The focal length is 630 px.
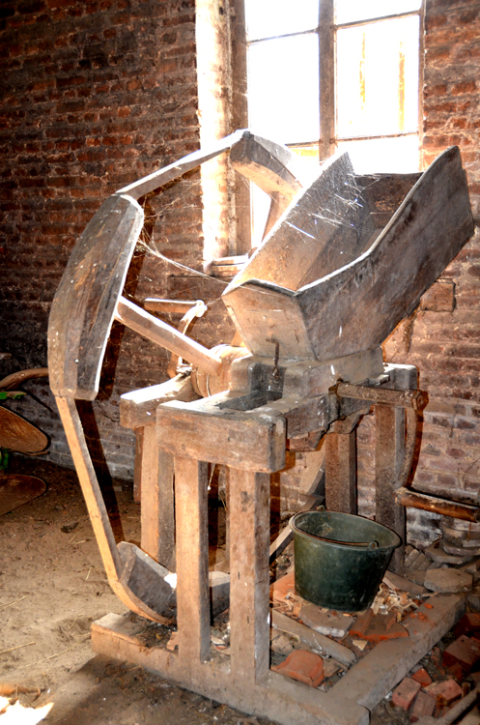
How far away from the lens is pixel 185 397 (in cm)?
324

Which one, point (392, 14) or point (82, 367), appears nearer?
point (82, 367)

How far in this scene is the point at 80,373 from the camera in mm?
2252

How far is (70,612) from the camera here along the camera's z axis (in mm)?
3453

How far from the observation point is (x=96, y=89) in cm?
469

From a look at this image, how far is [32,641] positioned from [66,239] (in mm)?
3088

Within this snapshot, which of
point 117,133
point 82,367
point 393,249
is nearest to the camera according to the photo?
point 82,367

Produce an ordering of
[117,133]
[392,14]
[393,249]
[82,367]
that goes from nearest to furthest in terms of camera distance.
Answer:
[82,367] < [393,249] < [392,14] < [117,133]

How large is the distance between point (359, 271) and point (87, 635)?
2.29 meters

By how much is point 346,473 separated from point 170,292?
6.82ft

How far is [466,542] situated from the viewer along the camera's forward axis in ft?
11.6

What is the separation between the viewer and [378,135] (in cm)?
398

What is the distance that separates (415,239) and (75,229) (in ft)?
10.1

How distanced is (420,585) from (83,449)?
6.11 feet

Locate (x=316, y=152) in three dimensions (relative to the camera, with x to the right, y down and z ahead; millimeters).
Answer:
(522, -1436, 4281)

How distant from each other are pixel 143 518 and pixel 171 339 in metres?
0.91

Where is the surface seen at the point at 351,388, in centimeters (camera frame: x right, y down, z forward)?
(47, 11, 267)

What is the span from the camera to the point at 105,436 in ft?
17.2

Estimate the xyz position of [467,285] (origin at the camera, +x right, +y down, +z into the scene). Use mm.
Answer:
(1298, -437, 3566)

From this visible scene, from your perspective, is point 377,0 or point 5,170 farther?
point 5,170

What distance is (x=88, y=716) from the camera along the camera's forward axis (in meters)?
2.55

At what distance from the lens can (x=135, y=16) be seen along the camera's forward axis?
443 centimetres

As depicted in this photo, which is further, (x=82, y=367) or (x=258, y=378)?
(x=258, y=378)
